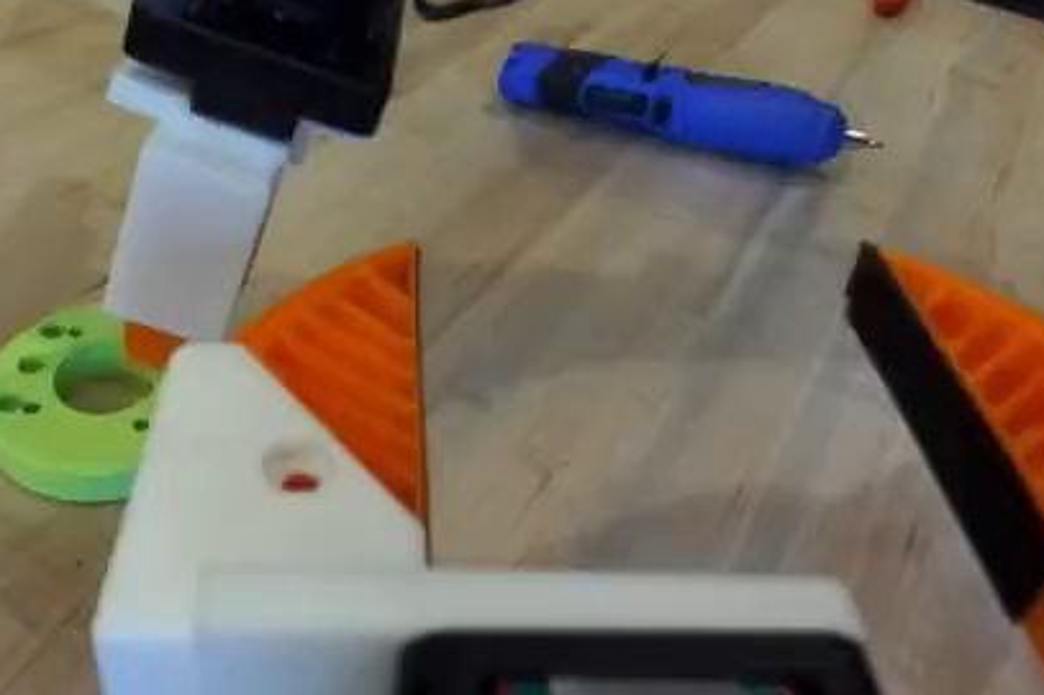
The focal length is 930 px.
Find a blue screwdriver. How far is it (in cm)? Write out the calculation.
Pixel: (747, 119)
Edge pixels: (500, 70), (877, 145)
Span in pixels = √((877 - 500)² + (145 - 70)²) = 384 px
Physical span ≈ 23.3 cm
Distance = focal length × physical span / span in pixels = 930 × 23.3 / 384 = 56.4 cm
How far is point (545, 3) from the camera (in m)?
0.718
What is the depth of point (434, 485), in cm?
34.9
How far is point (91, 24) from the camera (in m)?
0.613
